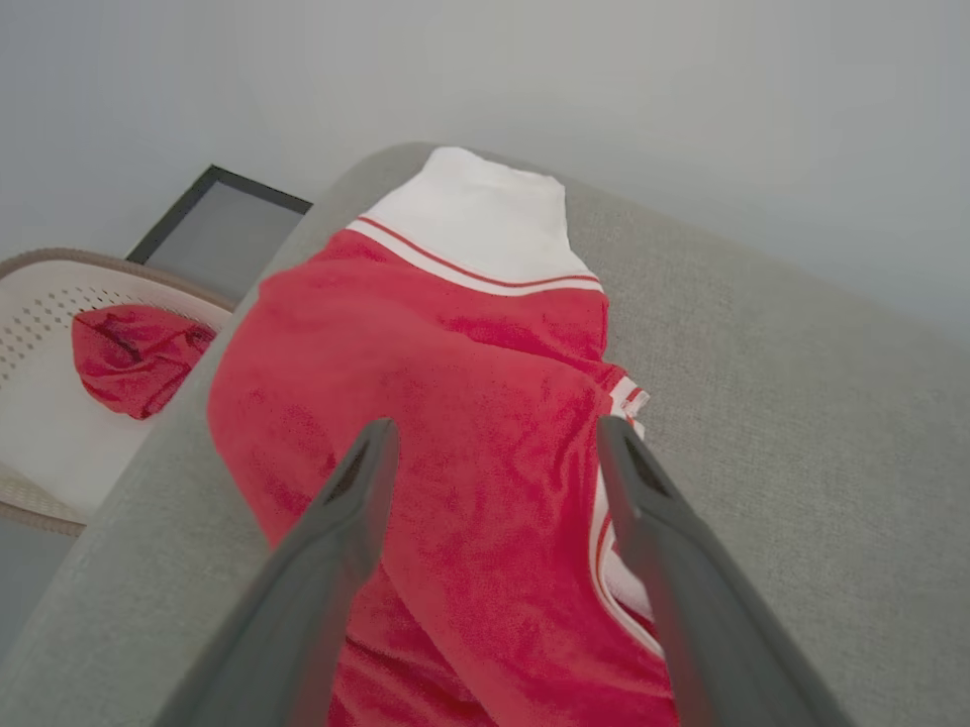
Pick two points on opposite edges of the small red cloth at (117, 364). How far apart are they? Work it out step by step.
True span ~ 10.8 cm
Opposite edges: (94, 398), (158, 306)
Span in the image = sqrt((158 - 94)**2 + (398 - 306)**2) = 112 px
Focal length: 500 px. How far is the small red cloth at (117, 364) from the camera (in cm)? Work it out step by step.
Depth = focal length * true span / span in the image = 500 * 10.8 / 112 = 48.2 cm
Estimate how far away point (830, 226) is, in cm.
46.4
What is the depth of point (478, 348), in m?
0.233
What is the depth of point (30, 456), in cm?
45.5
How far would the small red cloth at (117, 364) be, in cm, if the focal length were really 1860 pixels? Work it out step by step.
Depth = focal length * true span / span in the image = 1860 * 10.8 / 112 = 179.4 cm
